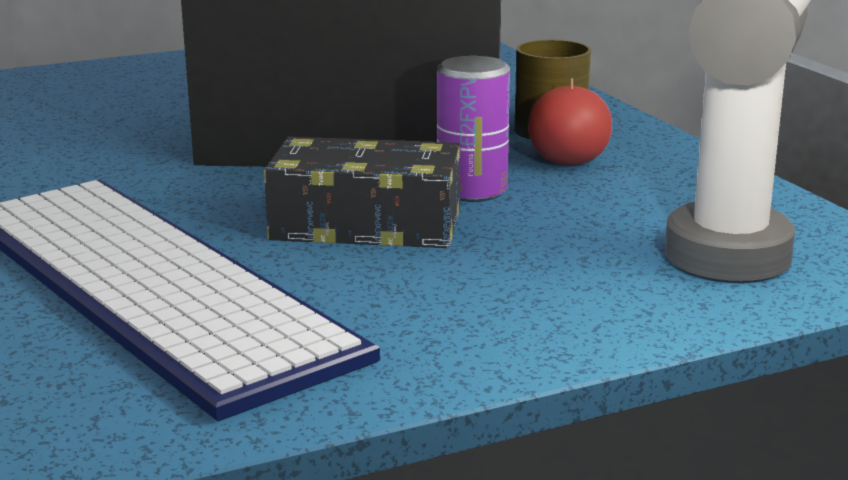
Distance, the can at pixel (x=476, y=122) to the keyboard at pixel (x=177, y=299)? around 33.6cm
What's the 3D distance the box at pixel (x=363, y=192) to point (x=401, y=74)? around 19.8cm
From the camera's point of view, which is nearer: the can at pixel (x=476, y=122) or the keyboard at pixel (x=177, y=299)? the keyboard
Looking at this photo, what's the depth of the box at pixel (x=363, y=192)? around 107.7cm
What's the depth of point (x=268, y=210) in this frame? around 109.4cm
